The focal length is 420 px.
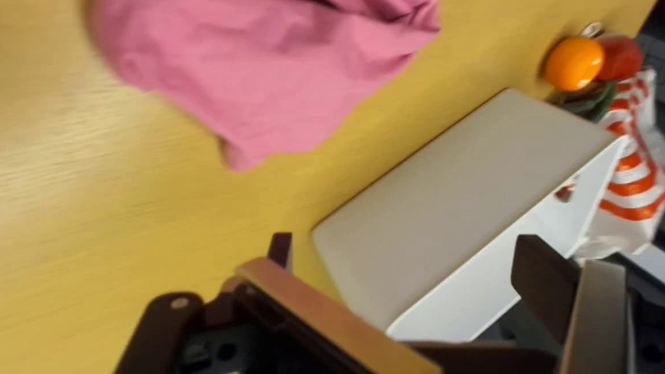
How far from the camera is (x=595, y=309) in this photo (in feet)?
0.334

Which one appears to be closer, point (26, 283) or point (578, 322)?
point (578, 322)

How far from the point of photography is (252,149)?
36.7cm

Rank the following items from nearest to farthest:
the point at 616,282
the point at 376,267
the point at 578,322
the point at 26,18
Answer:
the point at 578,322 < the point at 616,282 < the point at 26,18 < the point at 376,267

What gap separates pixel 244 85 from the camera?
32.1cm

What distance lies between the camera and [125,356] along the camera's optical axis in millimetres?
85

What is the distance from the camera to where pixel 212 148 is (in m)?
0.368

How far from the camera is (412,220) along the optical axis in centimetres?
47.3

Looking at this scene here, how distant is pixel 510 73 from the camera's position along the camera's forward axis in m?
0.559

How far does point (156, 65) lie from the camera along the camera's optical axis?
273 mm

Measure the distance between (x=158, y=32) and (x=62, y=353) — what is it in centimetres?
34.4

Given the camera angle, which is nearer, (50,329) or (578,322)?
(578,322)

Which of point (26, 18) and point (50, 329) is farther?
point (50, 329)

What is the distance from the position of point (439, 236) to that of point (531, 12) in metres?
0.293

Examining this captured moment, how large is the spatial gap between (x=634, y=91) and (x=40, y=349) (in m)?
0.798

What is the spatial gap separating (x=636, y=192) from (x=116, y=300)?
0.728 m

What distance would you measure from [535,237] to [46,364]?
468 millimetres

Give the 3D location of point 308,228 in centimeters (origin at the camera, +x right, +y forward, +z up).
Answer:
(-3.0, 51.7, -5.2)

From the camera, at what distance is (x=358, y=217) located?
499mm

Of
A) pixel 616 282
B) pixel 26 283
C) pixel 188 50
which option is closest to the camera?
pixel 616 282

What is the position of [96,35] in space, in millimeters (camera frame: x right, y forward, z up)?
(-147, 261, 95)

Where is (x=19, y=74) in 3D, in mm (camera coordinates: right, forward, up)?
(-190, 253, 68)

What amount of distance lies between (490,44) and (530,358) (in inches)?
18.70
